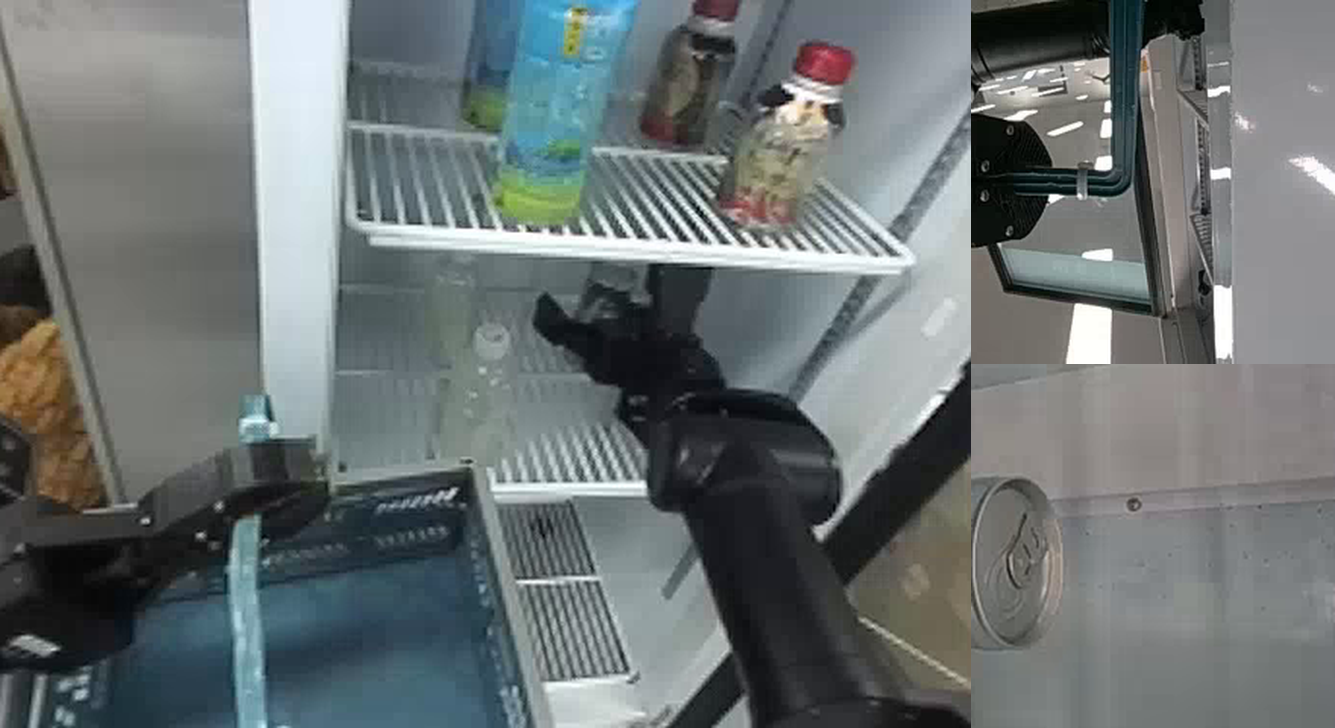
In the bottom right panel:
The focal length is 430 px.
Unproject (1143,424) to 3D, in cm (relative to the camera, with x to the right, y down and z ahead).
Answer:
(-0.7, -7.5, 26.5)

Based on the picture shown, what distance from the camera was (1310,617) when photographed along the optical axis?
26.4 centimetres

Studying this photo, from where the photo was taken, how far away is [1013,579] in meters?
0.120

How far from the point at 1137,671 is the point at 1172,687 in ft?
0.081

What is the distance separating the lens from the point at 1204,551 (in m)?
0.276

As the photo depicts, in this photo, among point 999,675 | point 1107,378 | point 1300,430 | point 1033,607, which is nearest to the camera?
point 1033,607

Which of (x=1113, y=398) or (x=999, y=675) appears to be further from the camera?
(x=999, y=675)

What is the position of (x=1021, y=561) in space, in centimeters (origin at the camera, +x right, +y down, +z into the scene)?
(-3.9, 0.5, 12.4)

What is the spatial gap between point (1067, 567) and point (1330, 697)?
176mm

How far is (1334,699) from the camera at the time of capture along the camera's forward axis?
0.857 feet

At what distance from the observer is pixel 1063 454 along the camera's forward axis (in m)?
0.278

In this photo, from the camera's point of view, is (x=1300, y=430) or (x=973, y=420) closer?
(x=1300, y=430)

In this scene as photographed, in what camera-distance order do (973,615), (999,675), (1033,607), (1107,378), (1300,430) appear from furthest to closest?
1. (999,675)
2. (1107,378)
3. (1300,430)
4. (1033,607)
5. (973,615)

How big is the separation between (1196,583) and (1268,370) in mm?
130

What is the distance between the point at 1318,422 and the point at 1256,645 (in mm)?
131

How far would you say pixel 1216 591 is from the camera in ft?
0.902

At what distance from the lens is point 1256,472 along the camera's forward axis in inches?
9.91

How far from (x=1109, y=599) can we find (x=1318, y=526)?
0.135m

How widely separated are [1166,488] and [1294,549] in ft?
0.269

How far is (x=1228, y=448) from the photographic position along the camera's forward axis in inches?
10.03

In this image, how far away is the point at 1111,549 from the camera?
28.8 cm

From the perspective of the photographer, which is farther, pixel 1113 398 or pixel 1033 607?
pixel 1113 398

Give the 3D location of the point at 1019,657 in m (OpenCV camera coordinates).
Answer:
(-0.097, 0.081, 0.304)
